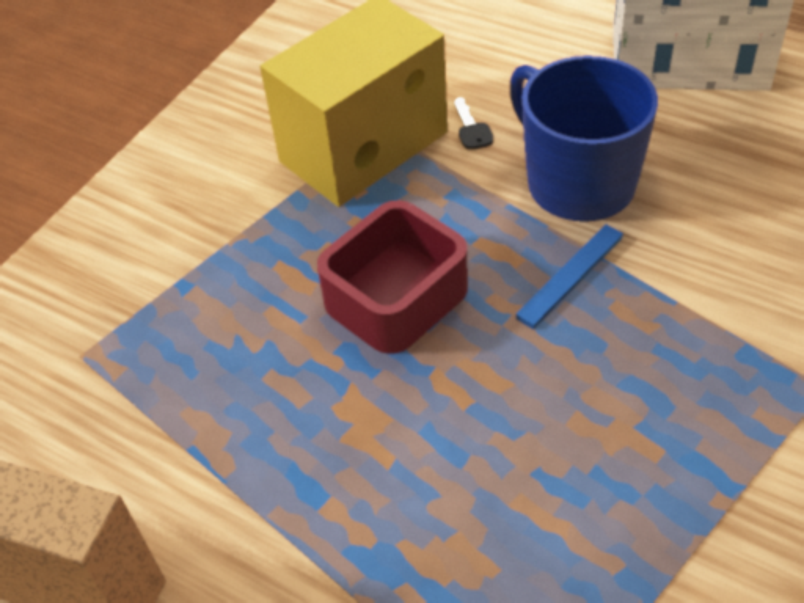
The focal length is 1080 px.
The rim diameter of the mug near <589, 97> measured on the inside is 7.9 centimetres.
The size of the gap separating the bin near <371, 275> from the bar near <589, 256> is 3.6 centimetres.
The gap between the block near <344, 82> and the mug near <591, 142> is 4.3 centimetres.
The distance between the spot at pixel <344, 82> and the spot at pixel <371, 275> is 12.5 centimetres.
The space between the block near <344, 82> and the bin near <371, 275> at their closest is 5.0 centimetres.
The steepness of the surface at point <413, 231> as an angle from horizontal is 90°.
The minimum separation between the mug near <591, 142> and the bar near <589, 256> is 0.9 centimetres.
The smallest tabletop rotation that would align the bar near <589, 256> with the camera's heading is 46°.
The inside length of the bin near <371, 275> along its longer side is 6.7 centimetres.
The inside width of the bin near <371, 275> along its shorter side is 5.7 centimetres.
